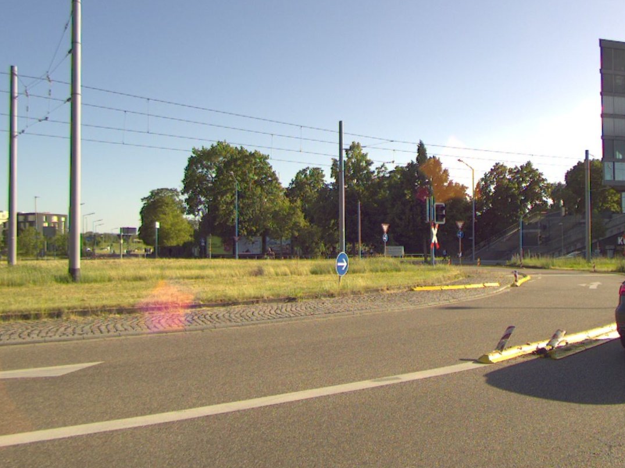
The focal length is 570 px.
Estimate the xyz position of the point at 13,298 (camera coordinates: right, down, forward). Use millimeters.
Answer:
(-5537, 1162, 10928)

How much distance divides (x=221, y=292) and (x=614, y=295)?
25.3 feet

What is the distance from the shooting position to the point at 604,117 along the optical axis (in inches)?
3010

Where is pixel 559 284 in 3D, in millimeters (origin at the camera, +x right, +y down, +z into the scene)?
(7861, 1561, 17855)

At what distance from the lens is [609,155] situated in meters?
76.4

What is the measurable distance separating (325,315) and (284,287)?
2.88m

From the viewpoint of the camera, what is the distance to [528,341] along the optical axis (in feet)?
25.1

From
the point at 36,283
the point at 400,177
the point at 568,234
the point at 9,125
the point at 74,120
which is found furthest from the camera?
the point at 568,234

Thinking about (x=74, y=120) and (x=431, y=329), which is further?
(x=74, y=120)

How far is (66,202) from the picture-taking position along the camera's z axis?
1798 cm

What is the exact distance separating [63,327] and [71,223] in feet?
33.1

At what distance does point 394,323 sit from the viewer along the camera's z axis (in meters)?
9.59

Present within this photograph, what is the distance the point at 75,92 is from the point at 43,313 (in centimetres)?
1032

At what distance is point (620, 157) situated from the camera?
77.4 meters

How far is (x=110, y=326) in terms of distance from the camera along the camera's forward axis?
350 inches

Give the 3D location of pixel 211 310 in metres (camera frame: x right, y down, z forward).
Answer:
(-1.78, 1.33, 10.34)

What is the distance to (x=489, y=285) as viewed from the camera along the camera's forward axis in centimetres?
1647

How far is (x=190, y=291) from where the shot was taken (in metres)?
12.1

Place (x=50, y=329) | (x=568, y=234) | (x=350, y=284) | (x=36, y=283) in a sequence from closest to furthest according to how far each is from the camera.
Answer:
(x=50, y=329) < (x=350, y=284) < (x=36, y=283) < (x=568, y=234)

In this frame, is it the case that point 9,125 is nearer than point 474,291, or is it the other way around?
point 474,291

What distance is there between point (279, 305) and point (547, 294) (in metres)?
7.62

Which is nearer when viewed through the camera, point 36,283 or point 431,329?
point 431,329

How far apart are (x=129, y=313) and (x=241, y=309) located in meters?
1.94
